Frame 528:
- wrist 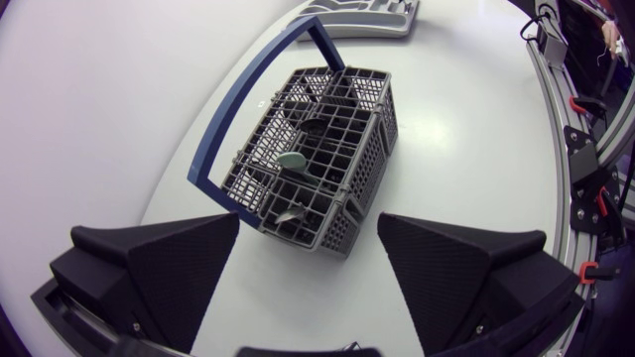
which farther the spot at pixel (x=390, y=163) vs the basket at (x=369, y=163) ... The spot at pixel (x=390, y=163).
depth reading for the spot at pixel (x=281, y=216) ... 207 millimeters.
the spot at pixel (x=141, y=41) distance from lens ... 428 millimeters.
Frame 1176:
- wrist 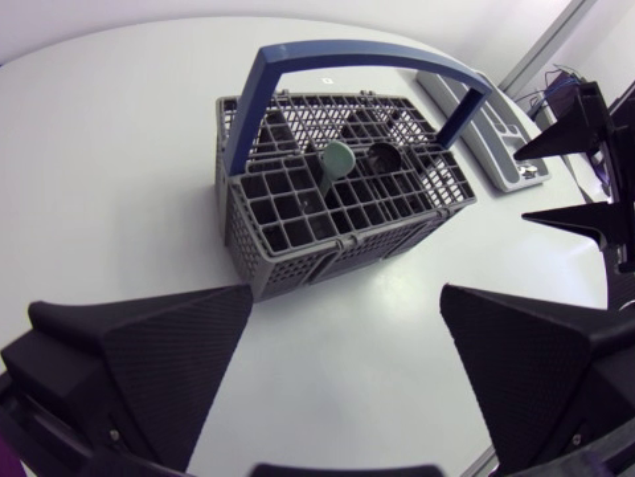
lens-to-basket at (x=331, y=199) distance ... 220 millimeters.
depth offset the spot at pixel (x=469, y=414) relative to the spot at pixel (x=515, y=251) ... -152 millimeters.
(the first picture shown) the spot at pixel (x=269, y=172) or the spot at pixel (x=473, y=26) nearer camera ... The spot at pixel (x=269, y=172).
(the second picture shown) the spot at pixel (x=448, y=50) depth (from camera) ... 860 millimeters.
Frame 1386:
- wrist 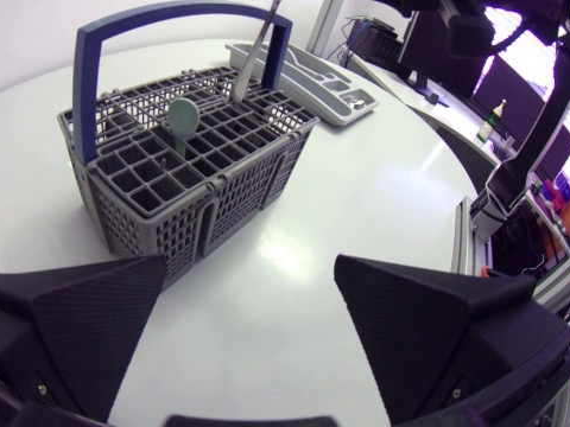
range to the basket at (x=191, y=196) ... 155 millimeters.
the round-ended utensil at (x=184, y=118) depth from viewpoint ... 171 millimeters.
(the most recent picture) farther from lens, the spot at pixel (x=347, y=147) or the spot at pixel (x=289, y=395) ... The spot at pixel (x=347, y=147).
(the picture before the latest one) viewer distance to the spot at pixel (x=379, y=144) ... 208 millimeters.
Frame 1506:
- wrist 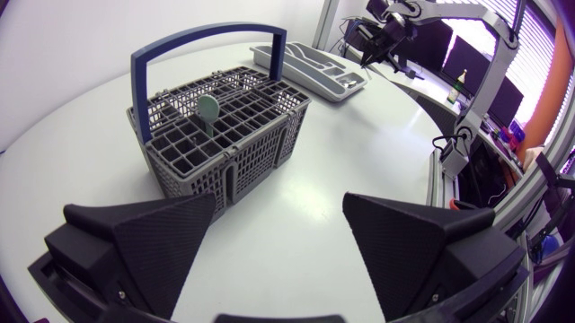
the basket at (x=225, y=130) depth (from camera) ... 207 millimeters.
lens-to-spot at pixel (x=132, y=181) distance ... 260 millimeters.
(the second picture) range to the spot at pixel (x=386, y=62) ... 151 millimeters.
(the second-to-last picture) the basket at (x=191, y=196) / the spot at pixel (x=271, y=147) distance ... 85 millimeters.
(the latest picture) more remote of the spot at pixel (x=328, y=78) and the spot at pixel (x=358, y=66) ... The spot at pixel (x=358, y=66).
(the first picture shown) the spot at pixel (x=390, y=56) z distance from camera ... 425 millimeters.
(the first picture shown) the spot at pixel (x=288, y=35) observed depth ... 185 millimeters.
